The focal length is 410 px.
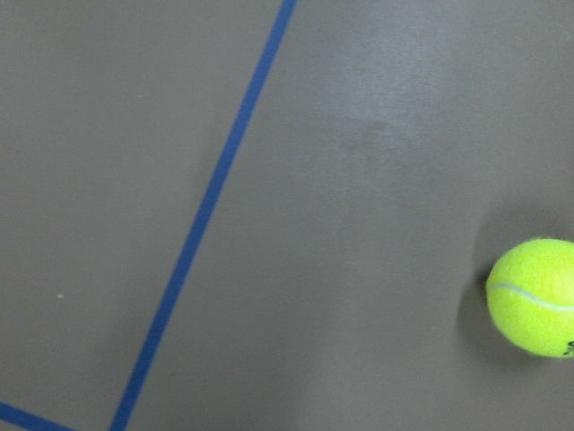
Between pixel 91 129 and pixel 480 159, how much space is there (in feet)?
0.912

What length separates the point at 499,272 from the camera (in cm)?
24.9

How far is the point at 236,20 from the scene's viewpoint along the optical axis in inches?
12.05

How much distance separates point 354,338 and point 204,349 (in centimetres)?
10.1

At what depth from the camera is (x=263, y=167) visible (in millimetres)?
293

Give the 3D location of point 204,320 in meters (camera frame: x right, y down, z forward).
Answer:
(-0.056, 0.072, 0.280)

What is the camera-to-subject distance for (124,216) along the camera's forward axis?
28.9 centimetres

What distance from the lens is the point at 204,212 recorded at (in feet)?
0.948

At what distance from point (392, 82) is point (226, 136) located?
127 mm

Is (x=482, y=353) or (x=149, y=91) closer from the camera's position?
(x=482, y=353)

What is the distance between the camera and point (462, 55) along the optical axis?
30.3cm

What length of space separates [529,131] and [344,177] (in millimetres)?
138

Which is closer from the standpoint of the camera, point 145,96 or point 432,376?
point 432,376

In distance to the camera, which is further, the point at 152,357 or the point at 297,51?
the point at 297,51

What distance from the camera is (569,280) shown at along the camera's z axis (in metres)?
0.223

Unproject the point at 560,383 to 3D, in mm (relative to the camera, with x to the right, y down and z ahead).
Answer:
(183, 114, 276)

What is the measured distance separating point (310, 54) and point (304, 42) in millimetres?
10

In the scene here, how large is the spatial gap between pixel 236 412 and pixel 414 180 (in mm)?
199

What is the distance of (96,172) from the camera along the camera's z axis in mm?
292

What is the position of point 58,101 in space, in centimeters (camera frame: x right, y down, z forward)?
(-16.5, -8.2, 29.9)

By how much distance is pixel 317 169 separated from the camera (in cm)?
29.3
